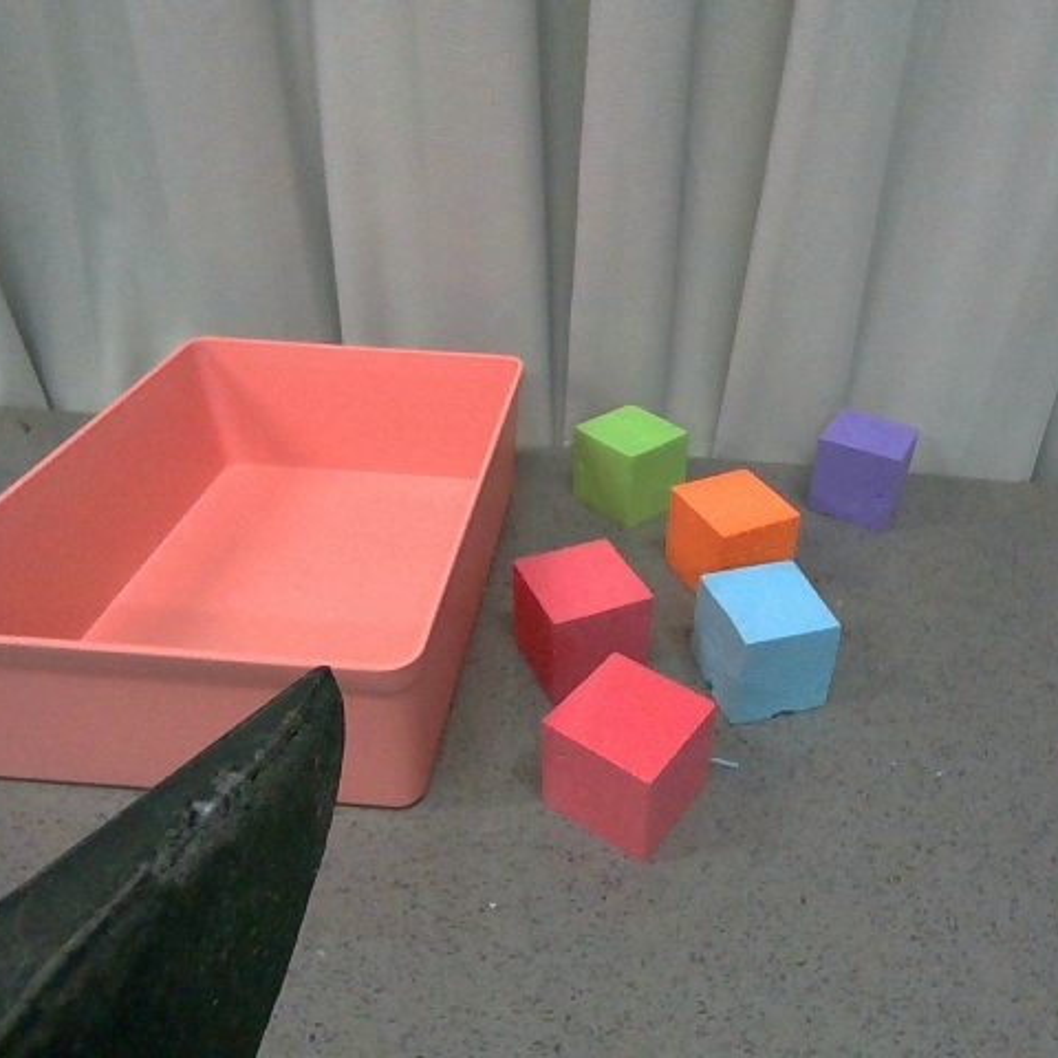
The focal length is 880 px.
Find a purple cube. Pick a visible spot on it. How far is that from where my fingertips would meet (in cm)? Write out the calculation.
Where the fingertips would meet: pixel (711, 701), depth ≈ 10.2 cm
Purple cube: pixel (867, 450), depth ≈ 62.9 cm
Forward = object depth - fingertip depth = 62.9 - 10.2 = 52.7 cm
Right of the fingertips ≈ 16.5 cm
Down from the fingertips ≈ -8.4 cm
Distance = √(forward² + right² + down²) = √(52.7² + 16.5² + (-8.4)²) = 55.9 cm
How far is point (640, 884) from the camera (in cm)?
39.5
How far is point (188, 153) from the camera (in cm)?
61.2
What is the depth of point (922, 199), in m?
0.612
